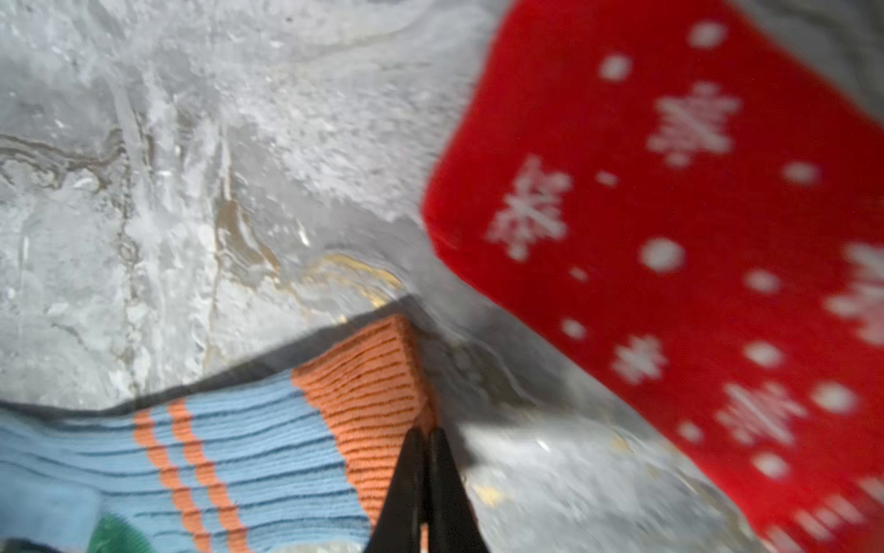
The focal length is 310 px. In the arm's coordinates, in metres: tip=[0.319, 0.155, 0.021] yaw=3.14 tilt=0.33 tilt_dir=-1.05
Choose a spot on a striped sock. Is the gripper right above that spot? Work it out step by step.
Striped sock: pixel (256, 467)
Spot straight below the gripper: (439, 420)
Offset right in the picture ≈ -0.073 m
Offset up in the picture ≈ -0.027 m
Picture right, in the arm's axes = (cos(yaw), sin(yaw)) = (cos(3.14), sin(3.14)) = (-1.000, 0.002)
Picture up, in the arm's axes = (-sin(yaw), cos(yaw)) = (-0.002, -1.000)
Move = offset right × picture right + offset up × picture up = -0.073 × (-1.000, 0.002) + (-0.027) × (-0.002, -1.000) = (0.073, 0.027) m
Target = tip + move = (0.319, 0.155) + (0.073, 0.027) = (0.392, 0.182) m
Distance to move = √(0.073² + 0.027²) = 0.078 m
Lined up (within 0.02 m)? 0.078 ≥ 0.02, so no
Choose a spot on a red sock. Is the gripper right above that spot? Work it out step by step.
Red sock: pixel (655, 197)
Spot straight below the gripper: (439, 420)
Offset right in the picture ≈ 0.055 m
Offset up in the picture ≈ 0.070 m
Picture right, in the arm's axes = (cos(yaw), sin(yaw)) = (cos(3.14), sin(3.14)) = (-1.000, 0.002)
Picture up, in the arm's axes = (-sin(yaw), cos(yaw)) = (-0.002, -1.000)
Move = offset right × picture right + offset up × picture up = 0.055 × (-1.000, 0.002) + 0.070 × (-0.002, -1.000) = (-0.055, -0.070) m
Target = tip + move = (0.319, 0.155) + (-0.055, -0.070) = (0.264, 0.085) m
Distance to move = √((-0.055)² + (-0.070)²) = 0.089 m
Lined up (within 0.02 m)? 0.089 ≥ 0.02, so no
